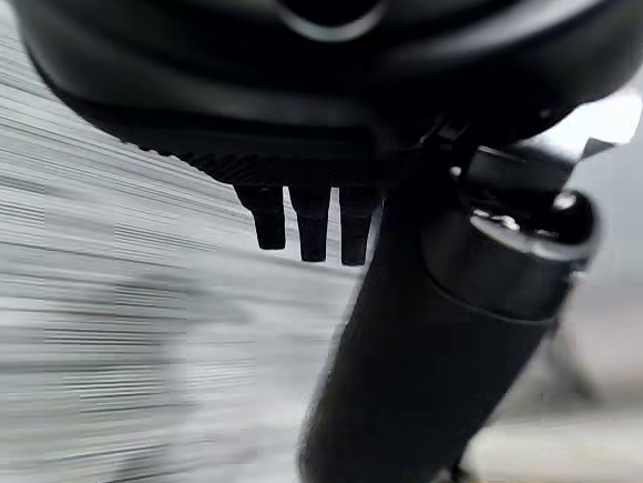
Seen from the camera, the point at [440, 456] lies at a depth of 7.8 centimeters.
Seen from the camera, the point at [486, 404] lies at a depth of 6.7 centimeters.
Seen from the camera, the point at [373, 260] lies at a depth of 7.1 centimeters.
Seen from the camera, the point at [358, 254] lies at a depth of 14.9 centimeters.
